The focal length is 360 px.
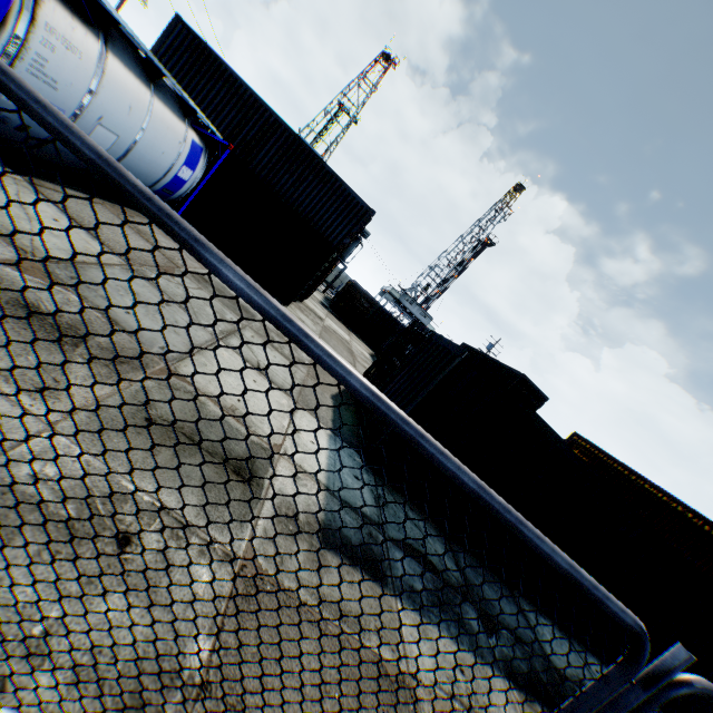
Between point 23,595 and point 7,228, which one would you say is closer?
point 23,595

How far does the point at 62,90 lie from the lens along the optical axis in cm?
527

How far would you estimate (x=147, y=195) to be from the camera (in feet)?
3.36

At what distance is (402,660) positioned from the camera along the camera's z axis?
360cm

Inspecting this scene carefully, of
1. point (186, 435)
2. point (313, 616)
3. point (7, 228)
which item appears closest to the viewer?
point (313, 616)

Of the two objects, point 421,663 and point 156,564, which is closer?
point 156,564

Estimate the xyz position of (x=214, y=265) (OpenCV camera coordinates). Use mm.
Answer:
(-426, -272, 1069)

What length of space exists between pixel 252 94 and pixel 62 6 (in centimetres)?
1424

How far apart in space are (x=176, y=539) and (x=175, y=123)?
29.3ft

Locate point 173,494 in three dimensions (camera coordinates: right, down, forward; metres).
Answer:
(-1.61, 1.21, 3.14)

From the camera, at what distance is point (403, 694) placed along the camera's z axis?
326 cm

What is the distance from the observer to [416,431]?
48.1 inches

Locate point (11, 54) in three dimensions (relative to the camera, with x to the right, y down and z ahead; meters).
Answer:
(-4.28, -3.75, 4.43)

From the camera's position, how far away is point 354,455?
711 centimetres

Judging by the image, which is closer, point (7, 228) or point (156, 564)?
point (156, 564)

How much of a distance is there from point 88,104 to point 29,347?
4.90 metres

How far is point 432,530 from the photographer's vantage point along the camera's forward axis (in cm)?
698

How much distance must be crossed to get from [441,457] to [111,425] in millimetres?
3228

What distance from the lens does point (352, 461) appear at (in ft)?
22.2

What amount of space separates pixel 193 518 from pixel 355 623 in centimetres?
192

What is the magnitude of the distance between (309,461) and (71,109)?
21.8ft

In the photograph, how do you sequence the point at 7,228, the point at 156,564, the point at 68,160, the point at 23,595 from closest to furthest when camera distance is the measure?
1. the point at 23,595
2. the point at 156,564
3. the point at 7,228
4. the point at 68,160

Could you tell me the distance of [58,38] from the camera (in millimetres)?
4809
